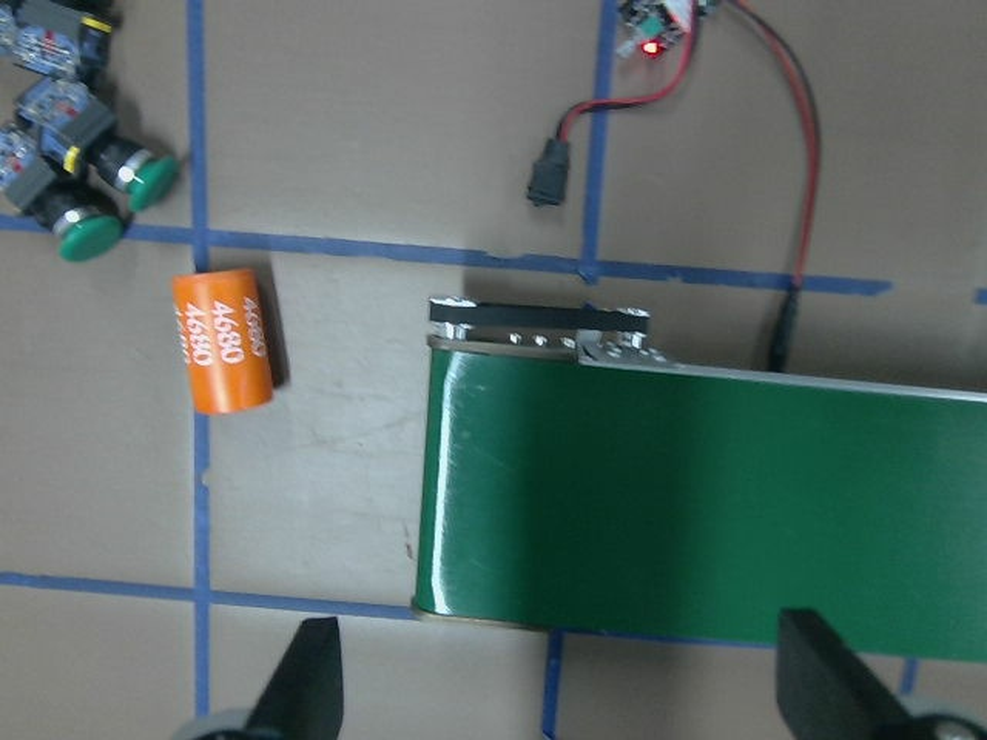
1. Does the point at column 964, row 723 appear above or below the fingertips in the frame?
below
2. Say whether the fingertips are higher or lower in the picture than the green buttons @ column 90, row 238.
lower
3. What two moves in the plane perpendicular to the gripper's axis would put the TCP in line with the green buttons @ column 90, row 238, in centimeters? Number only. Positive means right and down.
-25.5, -10.7
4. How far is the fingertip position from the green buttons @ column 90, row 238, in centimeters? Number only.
38.8
